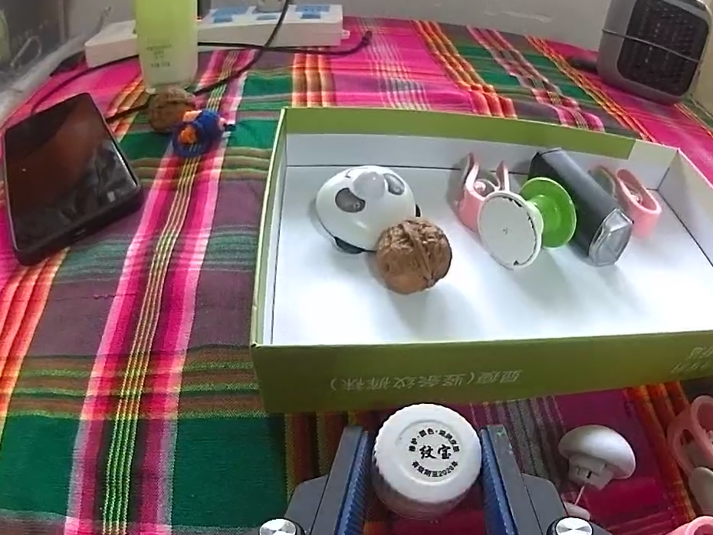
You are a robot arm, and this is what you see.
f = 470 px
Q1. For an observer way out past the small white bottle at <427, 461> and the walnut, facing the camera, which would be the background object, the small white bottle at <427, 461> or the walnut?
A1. the small white bottle

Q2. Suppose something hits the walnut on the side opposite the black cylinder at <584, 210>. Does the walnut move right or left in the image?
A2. right

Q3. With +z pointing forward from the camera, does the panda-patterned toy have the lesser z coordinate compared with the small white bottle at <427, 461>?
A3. no

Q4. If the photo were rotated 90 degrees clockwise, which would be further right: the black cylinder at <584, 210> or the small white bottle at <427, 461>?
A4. the black cylinder

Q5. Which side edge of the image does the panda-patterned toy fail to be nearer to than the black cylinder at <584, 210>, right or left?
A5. right

